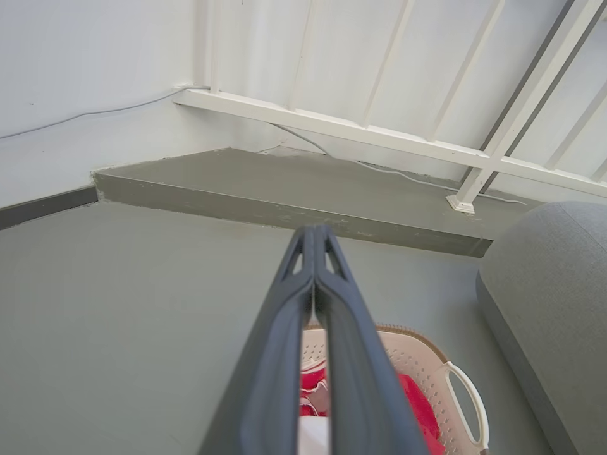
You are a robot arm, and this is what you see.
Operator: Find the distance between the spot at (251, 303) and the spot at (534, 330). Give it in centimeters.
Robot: ~50.9 cm.
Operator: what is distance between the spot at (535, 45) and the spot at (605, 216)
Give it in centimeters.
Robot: ~55.3 cm.
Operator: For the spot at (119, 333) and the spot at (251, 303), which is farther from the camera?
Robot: The spot at (251, 303).
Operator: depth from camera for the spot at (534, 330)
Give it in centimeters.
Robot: ~52.7 cm.
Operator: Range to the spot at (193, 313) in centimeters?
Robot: ~56.9 cm.
